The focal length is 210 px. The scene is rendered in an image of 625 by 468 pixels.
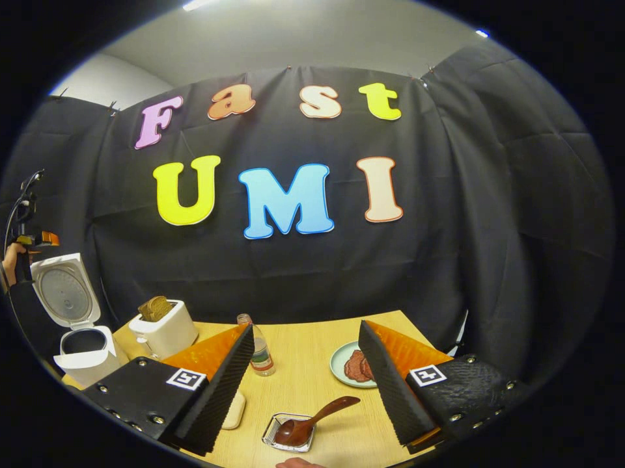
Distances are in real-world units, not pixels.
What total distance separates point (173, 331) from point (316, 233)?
620 millimetres

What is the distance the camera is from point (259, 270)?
764 mm

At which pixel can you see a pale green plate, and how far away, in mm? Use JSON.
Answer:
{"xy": [338, 368], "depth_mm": 413}

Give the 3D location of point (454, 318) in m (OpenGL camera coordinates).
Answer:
(0.718, -0.472, -0.795)

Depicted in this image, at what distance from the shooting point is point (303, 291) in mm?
781

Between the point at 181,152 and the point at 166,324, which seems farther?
the point at 181,152

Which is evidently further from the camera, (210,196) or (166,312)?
(210,196)

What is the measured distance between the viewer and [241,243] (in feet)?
2.48

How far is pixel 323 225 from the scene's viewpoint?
0.78 metres

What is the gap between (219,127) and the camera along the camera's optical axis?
72.5 cm

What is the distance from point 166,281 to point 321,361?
725 millimetres

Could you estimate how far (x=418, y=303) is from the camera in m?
0.81

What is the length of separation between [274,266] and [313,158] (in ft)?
1.63

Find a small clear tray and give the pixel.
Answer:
[304,447]

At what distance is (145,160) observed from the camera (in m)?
0.69

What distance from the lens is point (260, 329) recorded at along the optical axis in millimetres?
632

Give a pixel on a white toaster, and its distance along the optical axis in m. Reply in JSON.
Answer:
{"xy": [163, 331], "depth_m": 0.397}

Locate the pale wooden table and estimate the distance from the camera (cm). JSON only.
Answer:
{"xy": [309, 351], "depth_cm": 50.5}

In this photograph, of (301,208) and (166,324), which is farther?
(301,208)

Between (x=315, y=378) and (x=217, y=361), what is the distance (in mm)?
449

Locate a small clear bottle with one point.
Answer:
(259, 354)

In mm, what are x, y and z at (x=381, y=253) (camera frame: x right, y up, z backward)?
(274, -85, -794)

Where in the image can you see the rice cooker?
(81, 354)
